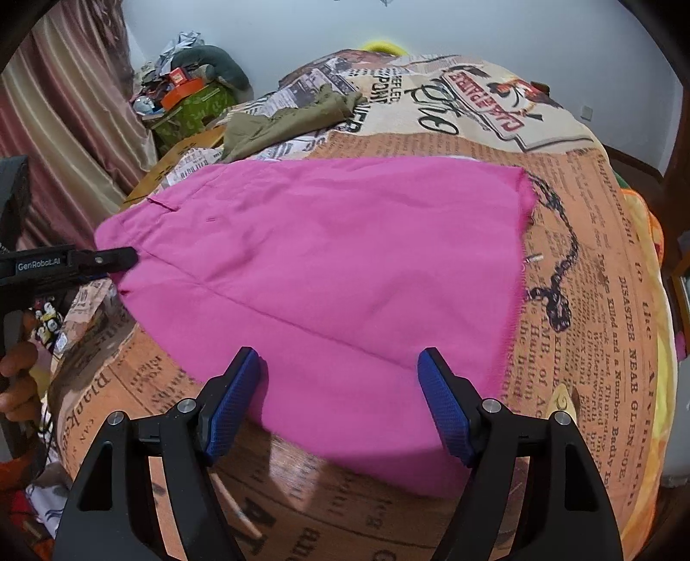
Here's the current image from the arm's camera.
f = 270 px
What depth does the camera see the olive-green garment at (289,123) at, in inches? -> roughly 14.5 inches
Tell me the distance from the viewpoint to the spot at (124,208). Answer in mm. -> roughly 633 millimeters
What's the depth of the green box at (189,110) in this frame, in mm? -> roughly 1096 millimeters
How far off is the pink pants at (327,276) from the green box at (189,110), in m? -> roughly 1.616 meters
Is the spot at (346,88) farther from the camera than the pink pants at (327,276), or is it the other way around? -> the spot at (346,88)
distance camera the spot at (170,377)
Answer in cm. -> roughly 11.4 centimeters
